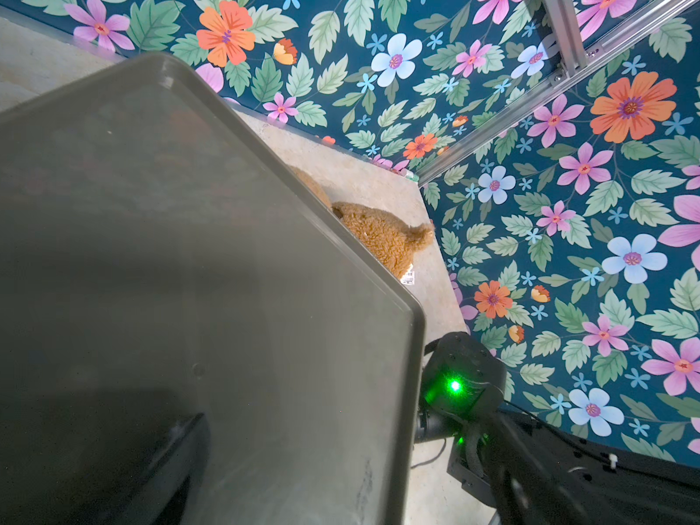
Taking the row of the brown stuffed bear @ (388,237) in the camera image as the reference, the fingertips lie below it.
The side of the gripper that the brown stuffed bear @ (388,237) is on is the right.
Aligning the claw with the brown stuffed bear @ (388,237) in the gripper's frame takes 0.049 metres right and 0.053 metres down.
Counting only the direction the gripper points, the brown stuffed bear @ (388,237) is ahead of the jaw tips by 0.287 metres.
